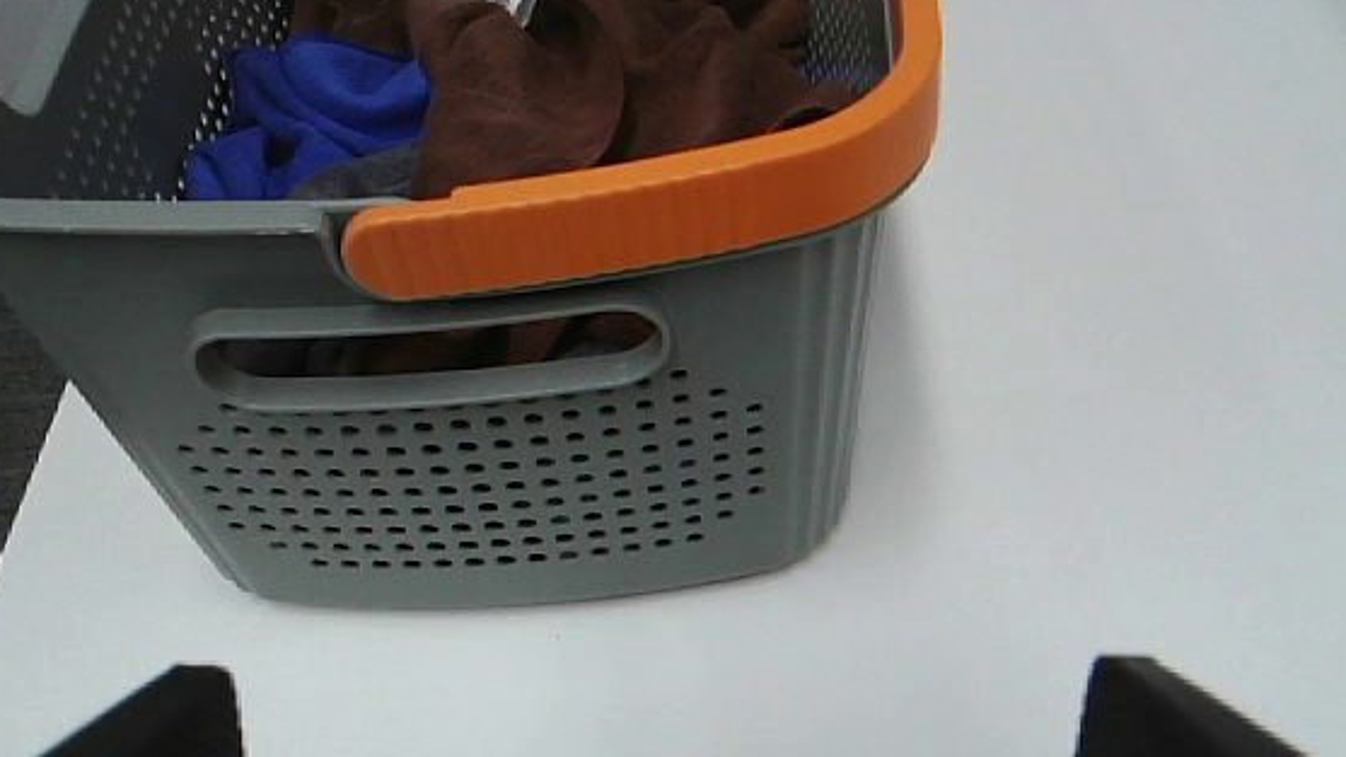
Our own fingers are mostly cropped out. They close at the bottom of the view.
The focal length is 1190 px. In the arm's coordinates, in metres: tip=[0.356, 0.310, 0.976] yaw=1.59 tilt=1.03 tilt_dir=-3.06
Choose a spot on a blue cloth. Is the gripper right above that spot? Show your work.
Blue cloth: pixel (303, 110)
Spot straight below the gripper: below the picture
Offset right in the picture ~ -0.149 m
Offset up in the picture ~ 0.333 m
Picture right, in the arm's axes = (cos(yaw), sin(yaw)) = (cos(1.59), sin(1.59)) = (-0.019, 1.000)
Picture up, in the arm's axes = (-sin(yaw), cos(yaw)) = (-1.000, -0.019)
Move = offset right * picture right + offset up * picture up = -0.149 * (-0.019, 1.000) + 0.333 * (-1.000, -0.019) = (-0.330, -0.155) m
Goal = tip + move = (0.356, 0.310) + (-0.330, -0.155) = (0.026, 0.155) m
Length of the move = sqrt((-0.330)**2 + (-0.155)**2) = 0.365 m
Lined up (within 0.02 m)? 0.365 >= 0.02, so no
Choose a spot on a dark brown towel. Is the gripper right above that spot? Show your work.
Dark brown towel: pixel (593, 39)
Spot straight below the gripper: below the picture
Offset right in the picture ~ -0.035 m
Offset up in the picture ~ 0.348 m
Picture right, in the arm's axes = (cos(yaw), sin(yaw)) = (cos(1.59), sin(1.59)) = (-0.019, 1.000)
Picture up, in the arm's axes = (-sin(yaw), cos(yaw)) = (-1.000, -0.019)
Move = offset right * picture right + offset up * picture up = -0.035 * (-0.019, 1.000) + 0.348 * (-1.000, -0.019) = (-0.347, -0.042) m
Goal = tip + move = (0.356, 0.310) + (-0.347, -0.042) = (0.009, 0.268) m
Length of the move = sqrt((-0.347)**2 + (-0.042)**2) = 0.350 m
Lined up (within 0.02 m)? 0.350 >= 0.02, so no
